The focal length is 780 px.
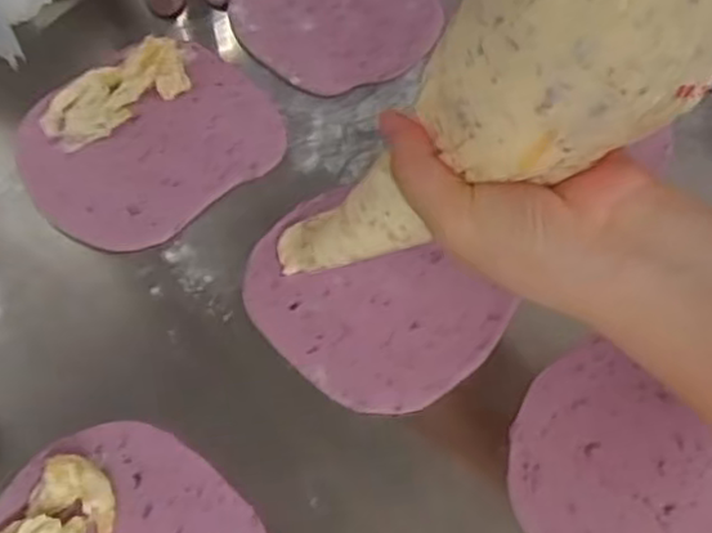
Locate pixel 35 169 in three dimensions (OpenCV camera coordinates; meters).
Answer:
(-0.179, -0.054, 0.456)

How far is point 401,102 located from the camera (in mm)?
495

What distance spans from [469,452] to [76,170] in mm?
269

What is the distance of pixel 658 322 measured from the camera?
263 mm

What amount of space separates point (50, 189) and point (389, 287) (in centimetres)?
19.8

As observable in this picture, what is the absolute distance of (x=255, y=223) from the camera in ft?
1.472

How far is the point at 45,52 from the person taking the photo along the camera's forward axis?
0.536 metres

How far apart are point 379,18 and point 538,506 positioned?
0.332m

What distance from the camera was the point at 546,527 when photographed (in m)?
0.355

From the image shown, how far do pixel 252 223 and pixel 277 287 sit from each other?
0.049 meters

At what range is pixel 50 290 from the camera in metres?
0.421

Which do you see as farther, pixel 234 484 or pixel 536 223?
pixel 234 484

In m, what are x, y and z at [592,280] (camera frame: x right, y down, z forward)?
(0.085, 0.005, 0.277)

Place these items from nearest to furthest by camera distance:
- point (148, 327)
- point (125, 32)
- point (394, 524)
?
point (394, 524), point (148, 327), point (125, 32)

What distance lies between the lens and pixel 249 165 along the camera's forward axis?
464mm

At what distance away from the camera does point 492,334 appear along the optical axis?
404mm

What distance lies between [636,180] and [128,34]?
386 millimetres

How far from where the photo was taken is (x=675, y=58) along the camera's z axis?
0.239m

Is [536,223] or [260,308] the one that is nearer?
[536,223]

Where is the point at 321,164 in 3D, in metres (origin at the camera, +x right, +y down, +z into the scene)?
(-0.020, -0.060, 0.469)

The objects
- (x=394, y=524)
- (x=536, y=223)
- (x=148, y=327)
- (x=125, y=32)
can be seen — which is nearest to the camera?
(x=536, y=223)

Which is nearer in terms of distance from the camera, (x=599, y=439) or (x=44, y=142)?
(x=599, y=439)
